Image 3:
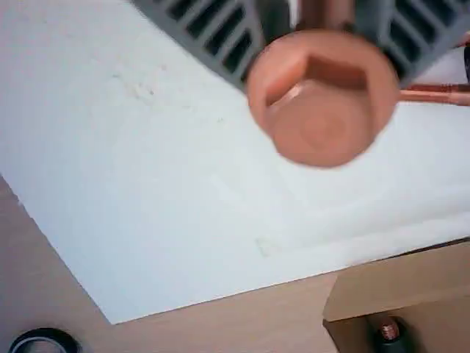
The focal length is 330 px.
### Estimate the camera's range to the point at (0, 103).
235 mm.

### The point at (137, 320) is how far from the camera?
279 mm.

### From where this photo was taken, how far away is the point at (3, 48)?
219 mm.

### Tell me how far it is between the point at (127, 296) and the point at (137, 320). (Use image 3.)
23 mm.

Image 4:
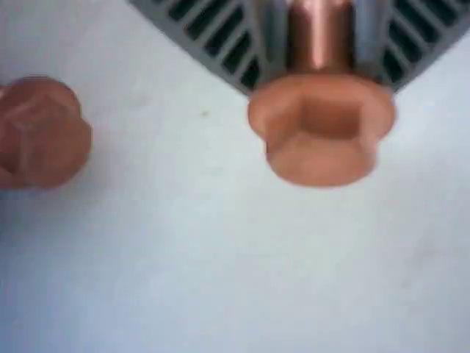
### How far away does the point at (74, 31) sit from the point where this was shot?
129 mm.

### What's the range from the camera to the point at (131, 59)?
134 mm.

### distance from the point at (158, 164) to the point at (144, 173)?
8 mm.

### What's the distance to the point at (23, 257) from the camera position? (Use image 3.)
277 mm.

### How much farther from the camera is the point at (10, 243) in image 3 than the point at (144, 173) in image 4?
126 mm.

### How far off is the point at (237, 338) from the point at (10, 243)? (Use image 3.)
204 mm.

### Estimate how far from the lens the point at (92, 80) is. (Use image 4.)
135 mm.

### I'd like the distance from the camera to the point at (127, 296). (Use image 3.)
273 mm.

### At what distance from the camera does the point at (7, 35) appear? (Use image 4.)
129 mm.

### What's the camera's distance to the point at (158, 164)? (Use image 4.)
148 mm.

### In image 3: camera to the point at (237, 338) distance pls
274 mm.

